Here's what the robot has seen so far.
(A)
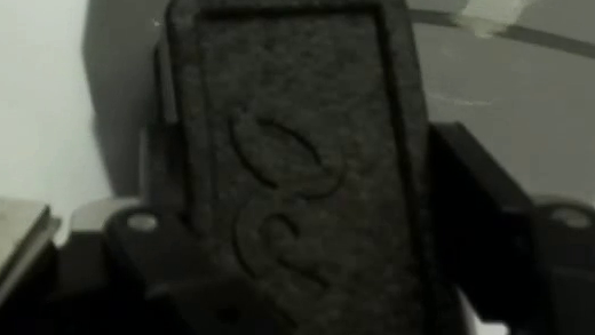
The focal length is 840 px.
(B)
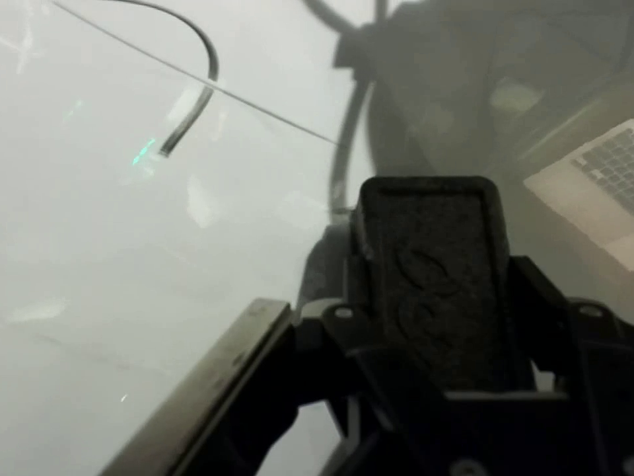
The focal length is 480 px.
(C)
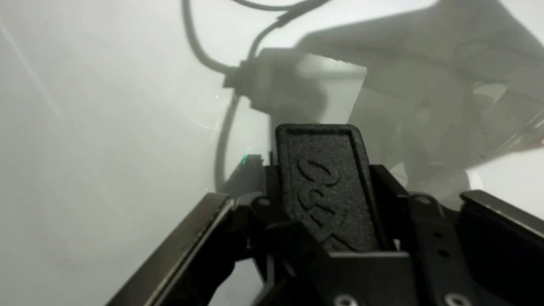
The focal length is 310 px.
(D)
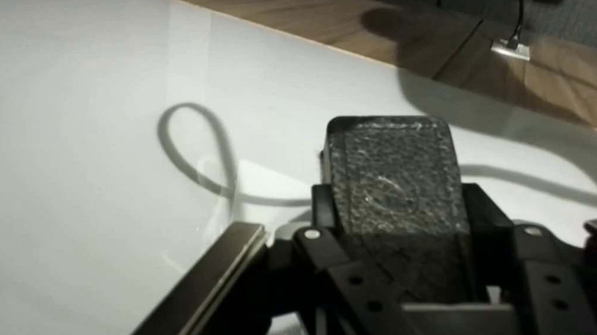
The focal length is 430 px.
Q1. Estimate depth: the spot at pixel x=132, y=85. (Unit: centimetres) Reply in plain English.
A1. Looks like 44.8 centimeters.

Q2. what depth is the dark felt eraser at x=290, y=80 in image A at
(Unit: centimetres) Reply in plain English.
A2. Approximately 16.5 centimeters.

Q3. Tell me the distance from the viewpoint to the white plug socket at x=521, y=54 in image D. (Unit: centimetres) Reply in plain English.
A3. Approximately 92.7 centimeters.

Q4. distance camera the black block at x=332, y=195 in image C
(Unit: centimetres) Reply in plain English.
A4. Estimated at 14.9 centimeters.

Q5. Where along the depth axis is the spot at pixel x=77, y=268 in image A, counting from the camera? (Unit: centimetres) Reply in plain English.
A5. Estimated at 11.8 centimeters.

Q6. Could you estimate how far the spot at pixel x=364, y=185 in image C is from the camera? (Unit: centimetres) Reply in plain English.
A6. It's 15.3 centimeters away.

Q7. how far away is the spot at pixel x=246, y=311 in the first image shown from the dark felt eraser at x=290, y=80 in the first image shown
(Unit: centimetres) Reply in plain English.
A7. About 7.5 centimeters.

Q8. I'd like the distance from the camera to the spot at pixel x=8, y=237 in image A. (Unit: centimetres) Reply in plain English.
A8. 11.1 centimeters from the camera.

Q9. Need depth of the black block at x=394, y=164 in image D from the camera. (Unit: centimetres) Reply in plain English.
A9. Maybe 16.0 centimeters.

